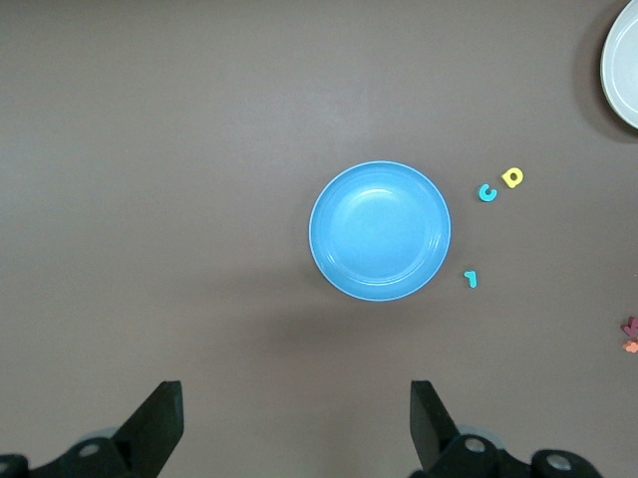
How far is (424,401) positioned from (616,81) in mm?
612

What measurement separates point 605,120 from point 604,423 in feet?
1.52

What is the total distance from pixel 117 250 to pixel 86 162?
133 mm

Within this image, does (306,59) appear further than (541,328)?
No

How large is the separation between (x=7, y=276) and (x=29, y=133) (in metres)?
0.22

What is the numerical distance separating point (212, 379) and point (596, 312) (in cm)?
59.6

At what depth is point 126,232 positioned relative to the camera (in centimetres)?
56.7

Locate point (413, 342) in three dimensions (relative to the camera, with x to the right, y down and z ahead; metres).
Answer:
(0.139, 0.150, 0.588)

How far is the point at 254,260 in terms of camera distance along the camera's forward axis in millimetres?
572

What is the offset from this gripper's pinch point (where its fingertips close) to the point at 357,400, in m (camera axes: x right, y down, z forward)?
(0.065, 0.184, 0.438)

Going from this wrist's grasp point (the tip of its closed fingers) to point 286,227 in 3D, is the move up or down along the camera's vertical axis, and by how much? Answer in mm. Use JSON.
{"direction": "up", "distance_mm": 85}

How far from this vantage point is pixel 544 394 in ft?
1.96

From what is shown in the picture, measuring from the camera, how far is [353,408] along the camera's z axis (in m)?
0.60

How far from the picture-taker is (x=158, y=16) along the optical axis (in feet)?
1.72

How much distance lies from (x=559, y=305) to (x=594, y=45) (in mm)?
369

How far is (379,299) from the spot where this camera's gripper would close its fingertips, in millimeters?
402

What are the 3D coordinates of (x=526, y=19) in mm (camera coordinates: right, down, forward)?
(278, -305, 520)

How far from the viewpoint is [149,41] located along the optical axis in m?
0.53

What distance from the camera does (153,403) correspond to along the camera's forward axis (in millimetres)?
129

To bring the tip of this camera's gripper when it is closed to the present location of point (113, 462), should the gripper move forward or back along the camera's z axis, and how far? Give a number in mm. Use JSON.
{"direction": "back", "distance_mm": 66}

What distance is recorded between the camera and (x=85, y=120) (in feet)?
1.79

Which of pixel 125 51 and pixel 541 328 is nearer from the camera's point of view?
pixel 125 51

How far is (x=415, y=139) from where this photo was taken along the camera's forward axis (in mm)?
544

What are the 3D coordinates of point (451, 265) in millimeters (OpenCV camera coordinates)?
(190, 33, 570)
